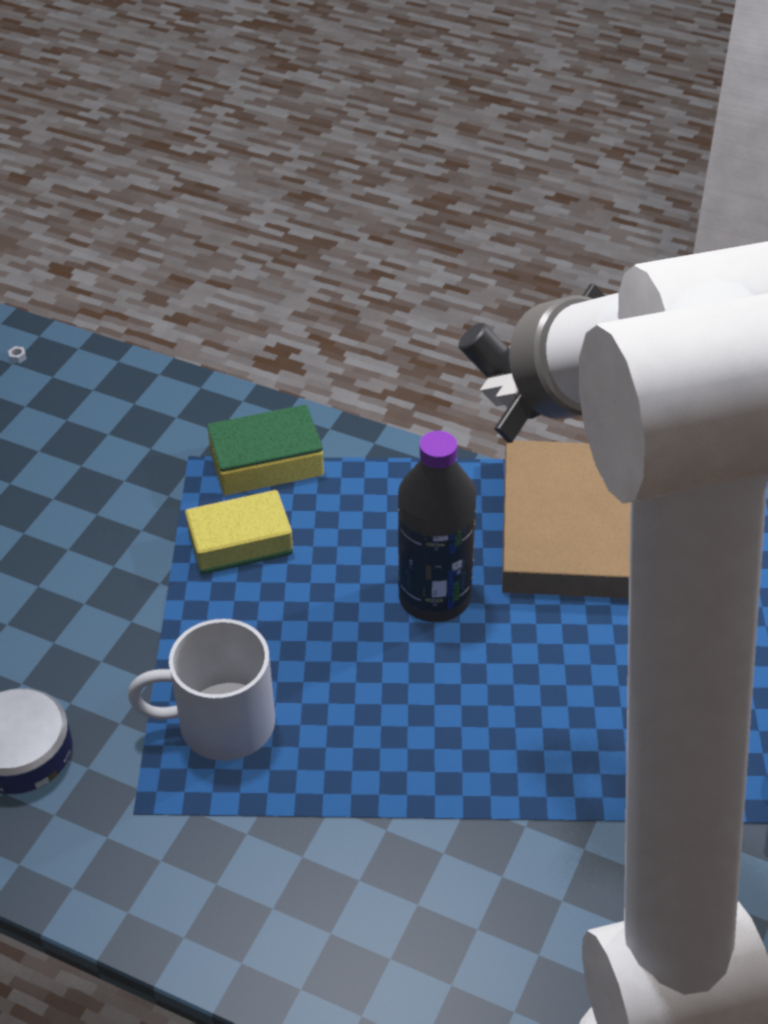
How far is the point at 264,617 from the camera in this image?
4.446 ft

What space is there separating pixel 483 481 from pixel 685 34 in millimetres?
2346

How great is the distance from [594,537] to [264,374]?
55.28 inches

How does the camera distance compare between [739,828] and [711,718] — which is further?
[739,828]

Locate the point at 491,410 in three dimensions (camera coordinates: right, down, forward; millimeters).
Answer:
(183, -173, 2629)

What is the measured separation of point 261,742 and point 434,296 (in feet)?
5.583

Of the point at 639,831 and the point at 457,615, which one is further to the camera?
the point at 457,615

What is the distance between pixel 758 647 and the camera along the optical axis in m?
1.328

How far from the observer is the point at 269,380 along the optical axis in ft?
8.816

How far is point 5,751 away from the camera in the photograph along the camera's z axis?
1.219 meters

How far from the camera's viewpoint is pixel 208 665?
4.192 feet

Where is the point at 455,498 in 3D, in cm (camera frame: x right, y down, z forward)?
(5.8, -1.1, 125.4)

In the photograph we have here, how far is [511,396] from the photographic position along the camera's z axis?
102.1cm

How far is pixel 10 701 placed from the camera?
1.253 metres

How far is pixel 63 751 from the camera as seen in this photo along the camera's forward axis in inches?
48.61

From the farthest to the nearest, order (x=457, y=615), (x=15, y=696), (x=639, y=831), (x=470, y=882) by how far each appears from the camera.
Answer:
(x=457, y=615) > (x=15, y=696) > (x=470, y=882) > (x=639, y=831)

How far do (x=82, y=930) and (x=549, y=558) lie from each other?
504mm

